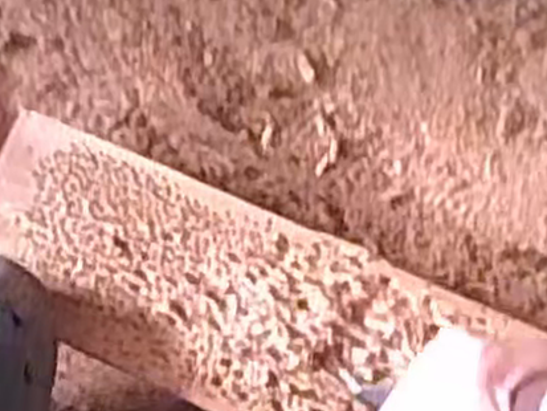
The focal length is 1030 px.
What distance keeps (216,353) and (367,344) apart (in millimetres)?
88

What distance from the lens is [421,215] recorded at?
0.661 metres

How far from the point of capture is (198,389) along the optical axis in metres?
0.592

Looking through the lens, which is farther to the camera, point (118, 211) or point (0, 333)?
point (118, 211)

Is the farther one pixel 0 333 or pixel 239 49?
pixel 239 49

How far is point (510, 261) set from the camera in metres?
0.657

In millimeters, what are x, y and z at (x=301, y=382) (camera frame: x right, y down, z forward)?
(16, 102, 588)

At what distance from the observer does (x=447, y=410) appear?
43.8cm

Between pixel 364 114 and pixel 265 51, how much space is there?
0.244ft

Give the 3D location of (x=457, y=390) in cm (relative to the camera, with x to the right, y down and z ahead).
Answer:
(7.9, 7.9, 43.7)

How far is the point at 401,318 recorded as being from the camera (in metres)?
0.595

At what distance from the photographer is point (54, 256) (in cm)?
61.1

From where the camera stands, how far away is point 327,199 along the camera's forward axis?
66.7cm

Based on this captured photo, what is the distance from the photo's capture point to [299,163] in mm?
664

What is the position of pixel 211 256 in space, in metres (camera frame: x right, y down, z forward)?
(-0.037, 0.030, 0.607)

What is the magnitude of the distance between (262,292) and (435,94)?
6.82 inches

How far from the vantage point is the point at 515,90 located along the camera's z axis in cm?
66.2

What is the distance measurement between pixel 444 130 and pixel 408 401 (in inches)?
9.57

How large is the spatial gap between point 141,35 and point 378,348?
0.805 feet

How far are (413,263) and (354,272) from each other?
0.257 ft

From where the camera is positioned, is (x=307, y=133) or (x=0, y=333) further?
(x=307, y=133)
